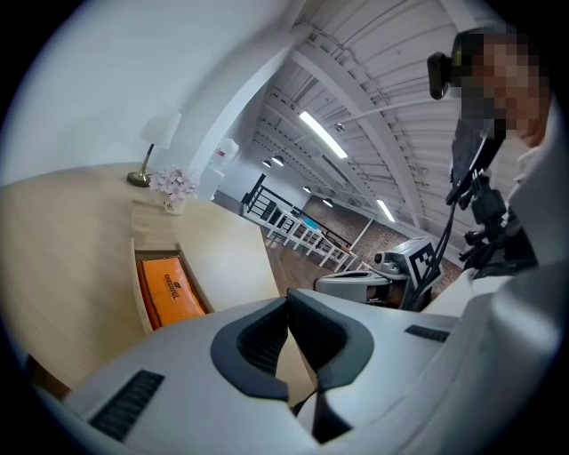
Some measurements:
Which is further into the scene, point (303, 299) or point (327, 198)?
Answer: Point (327, 198)
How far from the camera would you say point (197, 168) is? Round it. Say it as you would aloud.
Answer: Forty-six inches
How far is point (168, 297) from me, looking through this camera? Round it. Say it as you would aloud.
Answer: Six inches
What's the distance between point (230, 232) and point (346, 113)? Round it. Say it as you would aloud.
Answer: One hundred five inches
